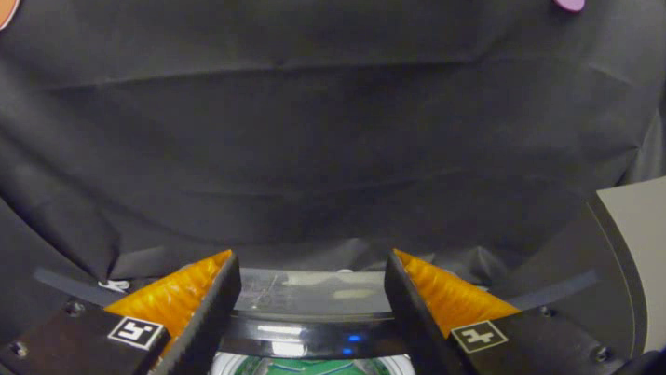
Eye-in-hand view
Input: Find the distance between the surface at x=180, y=76 and the black cloth wall @ x=295, y=129. (Unit: centimetres) A rough figure will do. Just the number.
Output: 20
Input: What depth does the camera see the surface at x=532, y=5 at, in centimetres? A rough figure will do. Just the number.
Output: 29
Input: Compare the depth of the black cloth wall @ x=295, y=129 and the surface at x=163, y=195. Which is farther?
Output: surface at x=163, y=195
Input: Which one is deeper in the image, the surface at x=180, y=76 or the surface at x=326, y=178?
Output: surface at x=326, y=178
Input: Work out how much farther the surface at x=297, y=187 lies from the camera than the surface at x=114, y=116 does. (Unit: centimetres) A rough figure will do. Just the number.
Output: 18
Input: What depth does the camera see the surface at x=220, y=152 at, in centimetres? A rough figure will do. Just the number.
Output: 48
Input: Distance of the surface at x=297, y=187 relative to the surface at x=532, y=5, in centimetres? A rough figure will do. Just the number.
Output: 55
